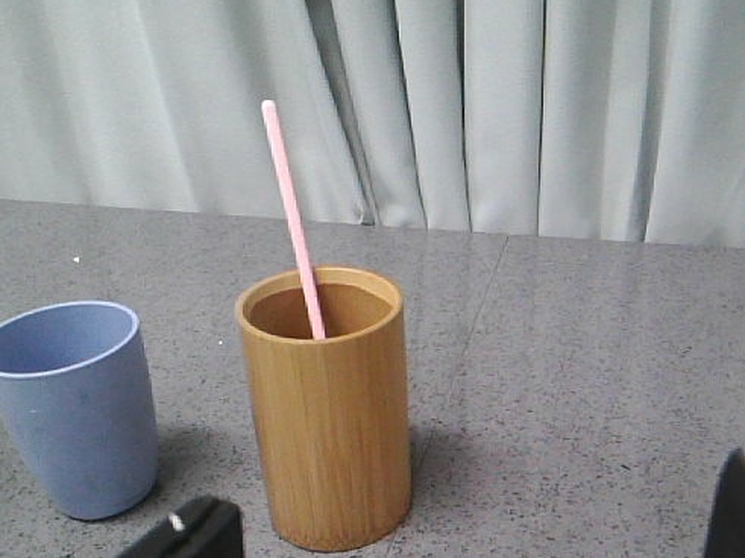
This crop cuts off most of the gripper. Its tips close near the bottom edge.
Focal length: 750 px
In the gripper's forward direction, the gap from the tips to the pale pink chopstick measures 28 centimetres.
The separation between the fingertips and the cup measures 32 centimetres.
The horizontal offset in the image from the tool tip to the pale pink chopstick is 9 centimetres to the left.
